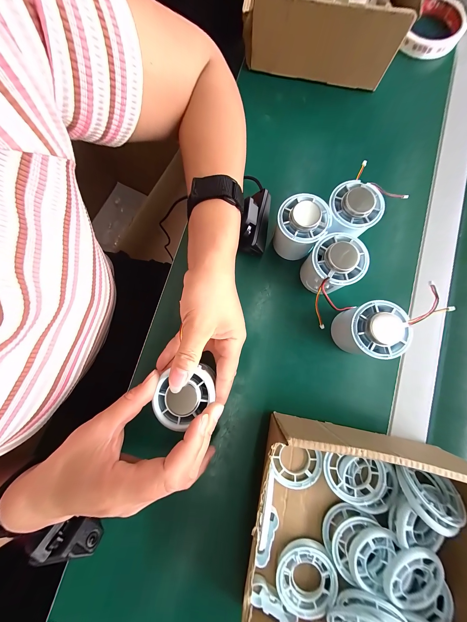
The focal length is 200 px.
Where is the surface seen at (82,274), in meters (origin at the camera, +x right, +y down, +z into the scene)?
(-0.146, -0.035, 0.193)

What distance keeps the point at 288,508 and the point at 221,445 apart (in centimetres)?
9.7

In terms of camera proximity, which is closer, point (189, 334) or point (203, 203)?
point (189, 334)

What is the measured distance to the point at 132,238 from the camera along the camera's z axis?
2.111ft

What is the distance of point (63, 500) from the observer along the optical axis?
0.141m

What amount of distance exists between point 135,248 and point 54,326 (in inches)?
21.52

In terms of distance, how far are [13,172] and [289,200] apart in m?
0.223

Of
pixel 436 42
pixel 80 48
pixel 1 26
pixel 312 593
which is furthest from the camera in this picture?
pixel 436 42

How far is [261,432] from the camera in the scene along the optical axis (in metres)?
0.229

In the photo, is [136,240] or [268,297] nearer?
[268,297]

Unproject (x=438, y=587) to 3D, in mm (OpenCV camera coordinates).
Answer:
(186, 252, 181)

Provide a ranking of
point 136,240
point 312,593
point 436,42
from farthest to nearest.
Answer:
point 136,240
point 436,42
point 312,593

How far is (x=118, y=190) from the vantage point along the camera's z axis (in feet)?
3.448

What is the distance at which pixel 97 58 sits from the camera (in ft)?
0.485

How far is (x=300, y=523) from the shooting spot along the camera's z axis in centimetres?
21.4

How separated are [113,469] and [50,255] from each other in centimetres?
17.3

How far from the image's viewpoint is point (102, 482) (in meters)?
0.138

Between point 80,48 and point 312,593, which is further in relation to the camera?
point 312,593

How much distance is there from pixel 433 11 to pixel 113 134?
0.514m

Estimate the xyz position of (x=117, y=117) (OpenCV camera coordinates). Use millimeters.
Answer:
(-106, -177, 183)

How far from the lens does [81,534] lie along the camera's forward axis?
0.189 m

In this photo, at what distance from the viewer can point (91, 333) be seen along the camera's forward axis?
222 mm

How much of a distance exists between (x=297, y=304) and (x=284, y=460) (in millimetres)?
176
